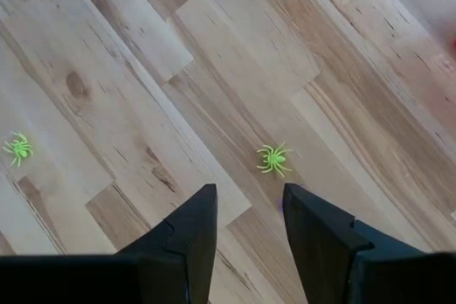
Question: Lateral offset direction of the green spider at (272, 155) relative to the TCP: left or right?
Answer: right

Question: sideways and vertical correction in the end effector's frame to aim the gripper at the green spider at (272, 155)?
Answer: right: 3.3 centimeters, then down: 4.5 centimeters

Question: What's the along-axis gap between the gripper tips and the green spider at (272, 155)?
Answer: about 14.9 centimeters

